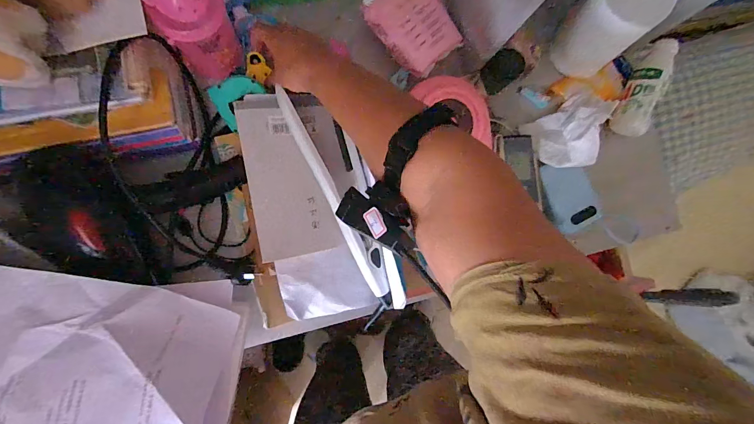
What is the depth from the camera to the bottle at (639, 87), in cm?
52.5
